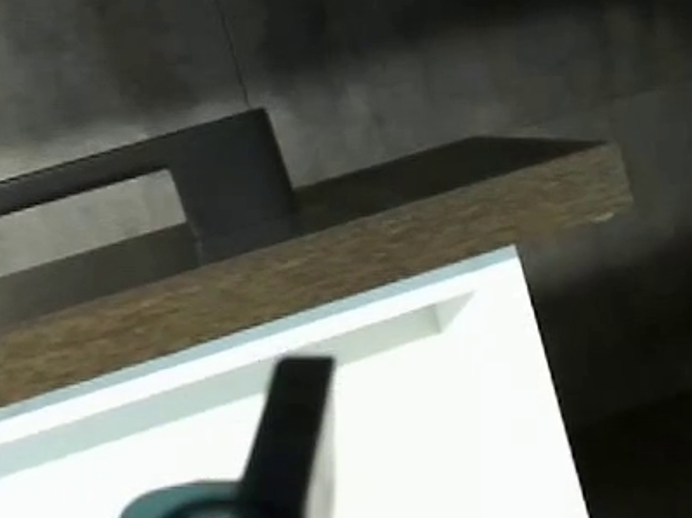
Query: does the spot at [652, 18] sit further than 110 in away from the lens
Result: No.
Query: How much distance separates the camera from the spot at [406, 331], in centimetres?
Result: Depth: 44 cm.
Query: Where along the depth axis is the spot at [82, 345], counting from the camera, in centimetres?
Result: It's roughly 32 cm from the lens.
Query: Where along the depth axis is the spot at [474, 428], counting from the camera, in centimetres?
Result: It's about 43 cm away.
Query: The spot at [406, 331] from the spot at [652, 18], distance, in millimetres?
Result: Somewhere around 840 mm.
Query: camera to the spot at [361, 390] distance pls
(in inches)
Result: Around 17 in.
